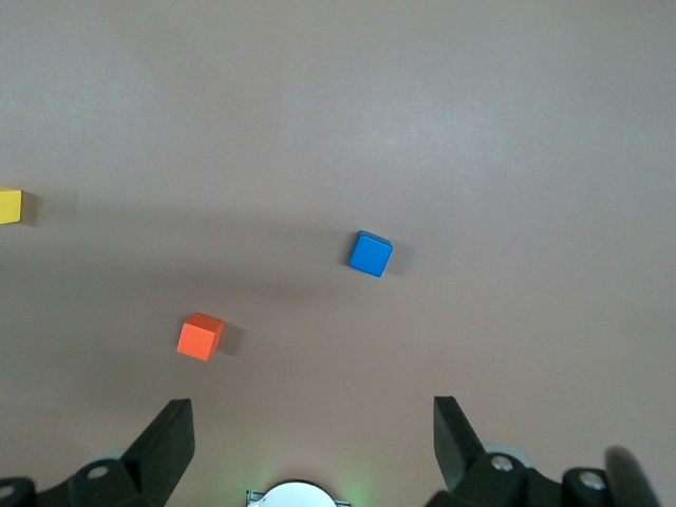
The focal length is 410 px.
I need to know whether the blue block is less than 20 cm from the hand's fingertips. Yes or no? No
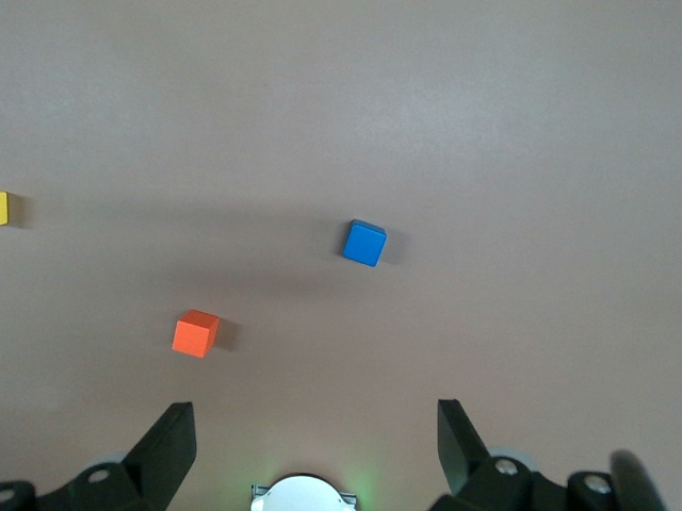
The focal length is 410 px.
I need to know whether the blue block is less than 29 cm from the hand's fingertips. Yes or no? No
